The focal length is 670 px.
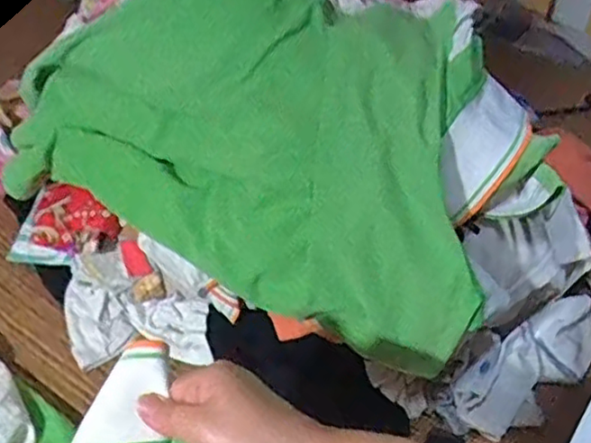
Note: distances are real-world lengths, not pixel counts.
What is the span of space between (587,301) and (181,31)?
0.446m

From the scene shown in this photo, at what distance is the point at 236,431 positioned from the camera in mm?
353

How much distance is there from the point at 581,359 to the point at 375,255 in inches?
9.73

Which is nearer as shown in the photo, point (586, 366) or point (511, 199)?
point (511, 199)

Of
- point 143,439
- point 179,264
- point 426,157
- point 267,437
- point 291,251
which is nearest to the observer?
point 267,437

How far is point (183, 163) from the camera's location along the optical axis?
610mm

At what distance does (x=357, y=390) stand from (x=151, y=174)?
0.271 meters

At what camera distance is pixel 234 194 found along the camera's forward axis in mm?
567

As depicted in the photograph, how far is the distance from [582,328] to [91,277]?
1.599 ft

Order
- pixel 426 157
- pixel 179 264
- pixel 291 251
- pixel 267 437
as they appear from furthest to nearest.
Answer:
pixel 179 264 → pixel 291 251 → pixel 426 157 → pixel 267 437

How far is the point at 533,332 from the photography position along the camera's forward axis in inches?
23.92

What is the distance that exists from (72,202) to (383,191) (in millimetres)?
346

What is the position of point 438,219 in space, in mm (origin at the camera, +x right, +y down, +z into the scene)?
(106, -2, 490)

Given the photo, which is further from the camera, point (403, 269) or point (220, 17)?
point (220, 17)

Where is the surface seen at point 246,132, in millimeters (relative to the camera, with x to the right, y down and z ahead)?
(-39, -71, 553)

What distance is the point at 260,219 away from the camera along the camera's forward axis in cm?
55.8

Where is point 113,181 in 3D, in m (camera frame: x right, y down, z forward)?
(-0.168, -0.036, 0.646)

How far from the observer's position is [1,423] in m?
0.586

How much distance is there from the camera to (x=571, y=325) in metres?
0.613

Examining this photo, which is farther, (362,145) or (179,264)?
(179,264)

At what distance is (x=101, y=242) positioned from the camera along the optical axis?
0.680 meters

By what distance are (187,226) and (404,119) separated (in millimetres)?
212

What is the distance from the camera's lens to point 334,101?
0.531 m
